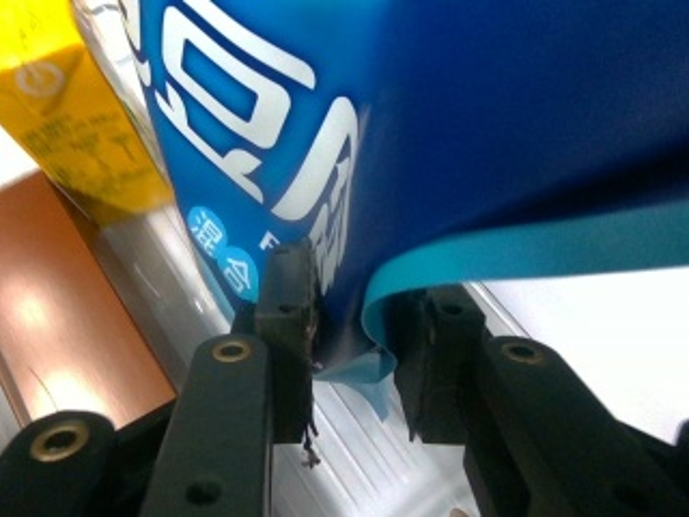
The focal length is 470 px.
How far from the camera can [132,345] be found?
0.16 meters

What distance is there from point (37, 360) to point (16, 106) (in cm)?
8.7

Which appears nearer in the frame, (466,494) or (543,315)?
(466,494)

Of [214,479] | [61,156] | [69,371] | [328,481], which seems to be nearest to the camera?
[214,479]

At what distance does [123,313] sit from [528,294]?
0.614 ft

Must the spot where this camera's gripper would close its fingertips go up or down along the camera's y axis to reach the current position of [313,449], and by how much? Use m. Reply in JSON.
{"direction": "down", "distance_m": 0.077}

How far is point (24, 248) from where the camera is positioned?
6.61 inches

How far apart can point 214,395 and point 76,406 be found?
11.6cm

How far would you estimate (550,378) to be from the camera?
6.8 centimetres

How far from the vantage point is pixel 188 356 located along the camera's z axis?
21.6cm

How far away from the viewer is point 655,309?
0.24 meters

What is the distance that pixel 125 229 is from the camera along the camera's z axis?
0.24m

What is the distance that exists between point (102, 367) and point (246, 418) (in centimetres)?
12.1

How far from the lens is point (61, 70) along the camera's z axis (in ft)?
0.48

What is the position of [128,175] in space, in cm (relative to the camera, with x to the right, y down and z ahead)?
(-9.9, -3.8, 20.5)

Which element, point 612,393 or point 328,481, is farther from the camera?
point 612,393

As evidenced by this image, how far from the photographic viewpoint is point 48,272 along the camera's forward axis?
0.17 m

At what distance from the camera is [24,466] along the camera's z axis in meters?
0.05

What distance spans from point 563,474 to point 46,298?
17.1 cm

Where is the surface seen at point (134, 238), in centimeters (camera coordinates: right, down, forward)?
(-11.0, -1.1, 23.7)

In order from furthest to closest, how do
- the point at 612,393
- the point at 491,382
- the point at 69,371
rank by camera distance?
1. the point at 612,393
2. the point at 69,371
3. the point at 491,382

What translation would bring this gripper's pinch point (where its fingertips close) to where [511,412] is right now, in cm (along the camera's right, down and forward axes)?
(2.3, 1.4, -5.0)

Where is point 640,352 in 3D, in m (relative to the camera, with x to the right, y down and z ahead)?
(0.139, 0.044, 0.233)

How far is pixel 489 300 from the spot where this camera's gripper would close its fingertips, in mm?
145

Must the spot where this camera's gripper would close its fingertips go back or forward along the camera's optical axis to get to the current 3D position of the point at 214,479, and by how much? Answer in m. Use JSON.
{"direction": "back", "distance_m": 0.065}

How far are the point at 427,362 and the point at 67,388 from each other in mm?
130
